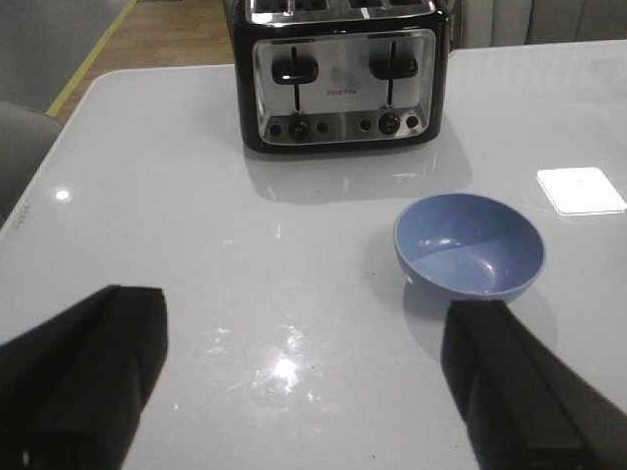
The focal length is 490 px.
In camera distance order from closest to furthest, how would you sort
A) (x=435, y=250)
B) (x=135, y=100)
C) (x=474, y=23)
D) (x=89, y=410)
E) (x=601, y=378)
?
(x=89, y=410) → (x=601, y=378) → (x=435, y=250) → (x=135, y=100) → (x=474, y=23)

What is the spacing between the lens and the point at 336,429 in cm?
38.9

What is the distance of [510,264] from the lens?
1.556 ft

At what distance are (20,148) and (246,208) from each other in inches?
14.60

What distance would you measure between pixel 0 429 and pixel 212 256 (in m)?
0.470

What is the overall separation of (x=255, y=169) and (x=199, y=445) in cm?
35.9

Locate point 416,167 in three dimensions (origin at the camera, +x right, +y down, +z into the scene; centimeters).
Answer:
(13.4, -8.8, 63.2)

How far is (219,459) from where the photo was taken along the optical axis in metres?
0.379

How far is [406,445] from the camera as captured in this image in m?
0.378

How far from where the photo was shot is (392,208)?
0.577 meters

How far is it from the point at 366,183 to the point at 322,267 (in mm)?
153

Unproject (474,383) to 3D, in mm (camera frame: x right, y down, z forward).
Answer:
(30, 27, 92)

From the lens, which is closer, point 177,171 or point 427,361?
point 427,361

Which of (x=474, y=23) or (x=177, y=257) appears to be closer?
(x=177, y=257)

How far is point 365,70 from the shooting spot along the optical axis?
57.9cm

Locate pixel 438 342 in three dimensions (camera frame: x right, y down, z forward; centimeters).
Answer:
(11.1, 9.5, 44.1)

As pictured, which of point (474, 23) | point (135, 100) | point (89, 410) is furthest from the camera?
point (474, 23)

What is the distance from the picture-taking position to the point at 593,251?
51.0cm

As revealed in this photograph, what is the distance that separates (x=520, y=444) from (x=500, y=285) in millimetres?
422

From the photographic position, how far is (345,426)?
1.283 feet

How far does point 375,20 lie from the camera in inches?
21.42

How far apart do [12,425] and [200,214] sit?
1.732ft

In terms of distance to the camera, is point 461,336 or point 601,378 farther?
point 601,378
